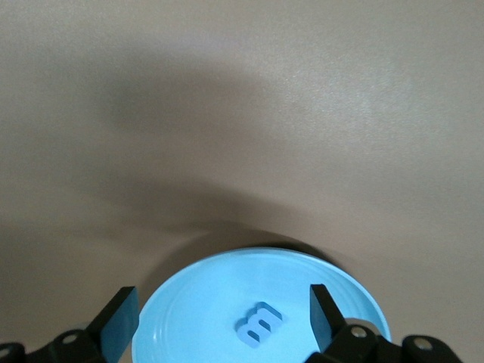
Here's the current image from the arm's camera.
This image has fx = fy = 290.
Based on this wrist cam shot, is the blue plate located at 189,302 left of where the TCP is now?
Yes.
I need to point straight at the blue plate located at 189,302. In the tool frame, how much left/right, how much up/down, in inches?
Left: 1.2 inches; down: 1.7 inches.
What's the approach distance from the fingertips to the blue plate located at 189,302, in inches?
About 2.5 inches.
